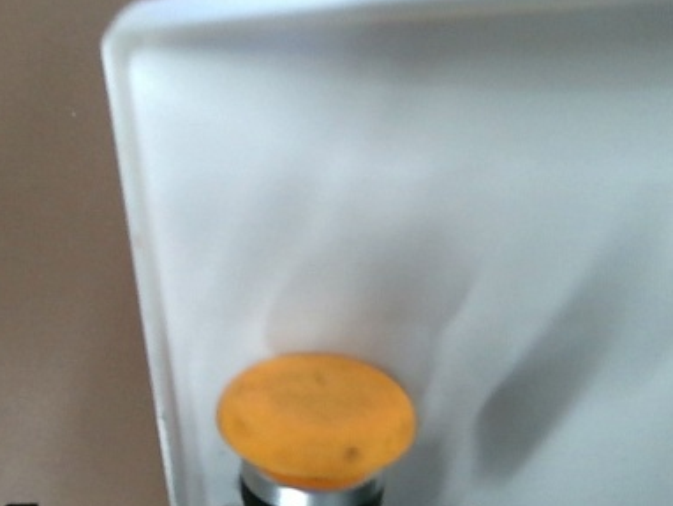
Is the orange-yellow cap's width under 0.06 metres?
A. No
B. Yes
B

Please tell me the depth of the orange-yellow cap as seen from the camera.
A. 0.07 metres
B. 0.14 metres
B

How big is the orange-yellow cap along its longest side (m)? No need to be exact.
0.04 metres.

